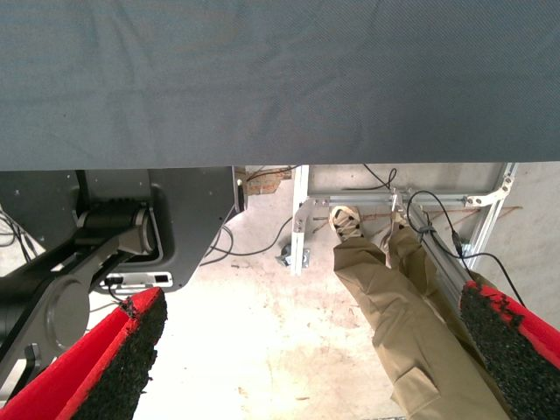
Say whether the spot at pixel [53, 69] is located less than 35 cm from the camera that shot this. Yes.
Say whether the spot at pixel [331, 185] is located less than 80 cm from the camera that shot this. No.
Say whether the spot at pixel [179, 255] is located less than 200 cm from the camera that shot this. Yes.
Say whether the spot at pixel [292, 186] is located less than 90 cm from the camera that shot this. No.
